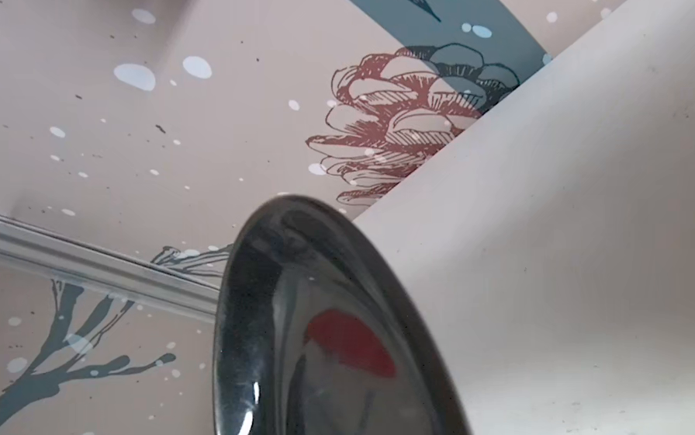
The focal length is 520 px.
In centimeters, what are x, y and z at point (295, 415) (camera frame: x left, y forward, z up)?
(1.5, 16.4, -5.7)

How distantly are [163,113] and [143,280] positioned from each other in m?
0.326

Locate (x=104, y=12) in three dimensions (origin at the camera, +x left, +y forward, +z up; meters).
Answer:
(0.181, 0.528, 0.148)

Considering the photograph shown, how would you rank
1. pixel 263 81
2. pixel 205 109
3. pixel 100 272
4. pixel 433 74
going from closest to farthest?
pixel 433 74, pixel 263 81, pixel 205 109, pixel 100 272

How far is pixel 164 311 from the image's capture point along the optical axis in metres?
0.877

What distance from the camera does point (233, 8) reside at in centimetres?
49.6

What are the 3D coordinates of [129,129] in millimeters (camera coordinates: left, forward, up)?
(204, 636, 75)

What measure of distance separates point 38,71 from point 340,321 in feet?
1.777

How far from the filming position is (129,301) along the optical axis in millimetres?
859

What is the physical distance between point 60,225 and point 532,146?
63.6cm

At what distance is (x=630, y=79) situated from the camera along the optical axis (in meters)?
0.338

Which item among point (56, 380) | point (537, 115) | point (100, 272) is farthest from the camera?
point (100, 272)

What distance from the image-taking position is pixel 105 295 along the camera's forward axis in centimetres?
85.0

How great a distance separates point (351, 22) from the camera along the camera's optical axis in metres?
0.477

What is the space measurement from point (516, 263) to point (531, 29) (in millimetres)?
187

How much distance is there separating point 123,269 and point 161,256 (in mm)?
57

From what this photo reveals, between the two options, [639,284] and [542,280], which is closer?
[639,284]

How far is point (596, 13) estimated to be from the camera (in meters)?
0.403

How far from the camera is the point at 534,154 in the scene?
15.77 inches

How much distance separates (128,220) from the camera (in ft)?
2.542

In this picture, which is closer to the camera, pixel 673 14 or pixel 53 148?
pixel 673 14

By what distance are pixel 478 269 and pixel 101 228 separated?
0.558 m

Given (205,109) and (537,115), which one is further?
(205,109)
